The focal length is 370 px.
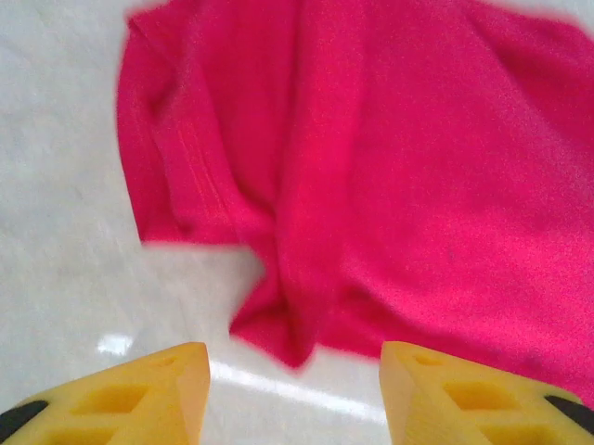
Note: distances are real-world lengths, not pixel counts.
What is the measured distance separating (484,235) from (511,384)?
12.2cm

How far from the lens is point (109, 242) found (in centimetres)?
18.6

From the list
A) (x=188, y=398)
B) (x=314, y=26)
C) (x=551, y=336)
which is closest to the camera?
(x=188, y=398)

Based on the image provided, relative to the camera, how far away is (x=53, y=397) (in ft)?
0.211

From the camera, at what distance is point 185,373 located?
7.5 cm

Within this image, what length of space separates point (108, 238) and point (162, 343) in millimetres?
63

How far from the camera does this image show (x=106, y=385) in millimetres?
70

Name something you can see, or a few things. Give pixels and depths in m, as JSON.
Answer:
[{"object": "t-shirt", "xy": [371, 176], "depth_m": 0.172}]

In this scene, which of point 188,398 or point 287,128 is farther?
point 287,128

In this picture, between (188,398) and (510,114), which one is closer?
(188,398)

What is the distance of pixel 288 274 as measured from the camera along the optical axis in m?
0.172

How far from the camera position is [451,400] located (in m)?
0.062

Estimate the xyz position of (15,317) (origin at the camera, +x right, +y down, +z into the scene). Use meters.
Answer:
(-0.143, 0.049, 0.187)

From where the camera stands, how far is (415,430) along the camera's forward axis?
0.231 feet

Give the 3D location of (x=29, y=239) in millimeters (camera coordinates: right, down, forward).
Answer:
(-132, 8, 181)

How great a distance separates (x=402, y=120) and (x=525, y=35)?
7.7 cm

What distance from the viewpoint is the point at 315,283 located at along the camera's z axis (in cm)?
17.2

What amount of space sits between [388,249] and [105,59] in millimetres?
162
